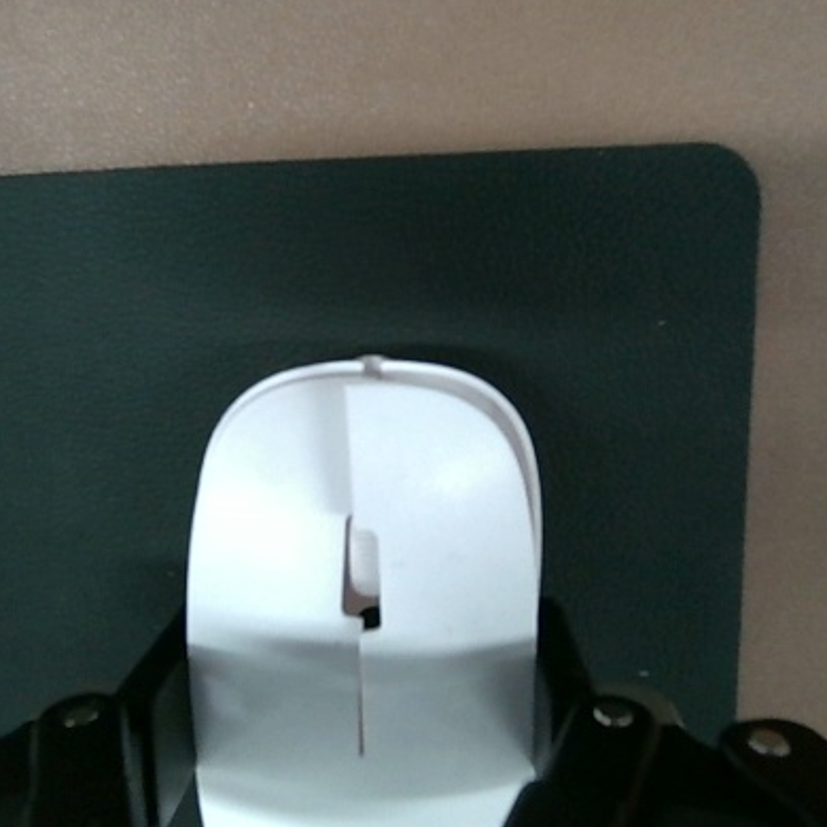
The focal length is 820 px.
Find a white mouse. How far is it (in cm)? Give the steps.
Location: (365, 535)
Opposite edges: (187, 605), (537, 605)
Apparent size = 537 − 187 = 350 px
True size ≈ 5.4 cm
Depth = focal length × true size / apparent size = 820 × 5.4 / 350 = 12.7 cm
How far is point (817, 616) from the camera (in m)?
0.167
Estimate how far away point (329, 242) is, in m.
0.148
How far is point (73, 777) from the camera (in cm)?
9.5
